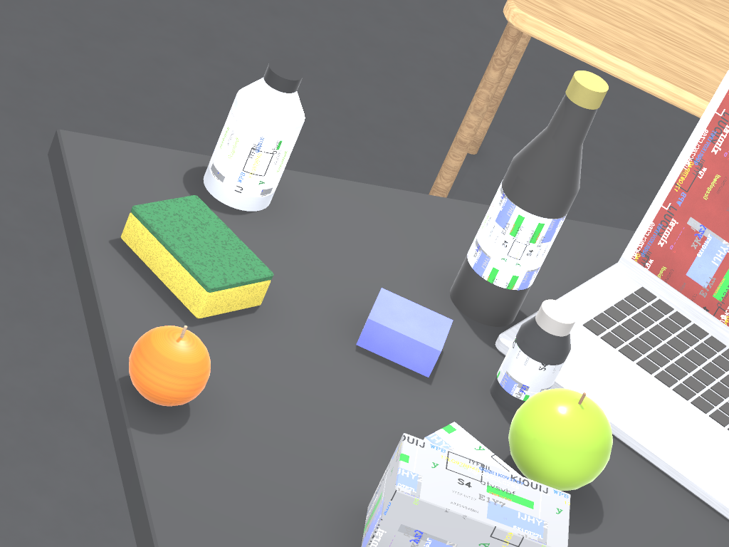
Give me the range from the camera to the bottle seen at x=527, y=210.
2.02 m

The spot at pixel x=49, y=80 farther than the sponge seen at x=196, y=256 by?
2.07 m

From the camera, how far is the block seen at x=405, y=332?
1.98 m

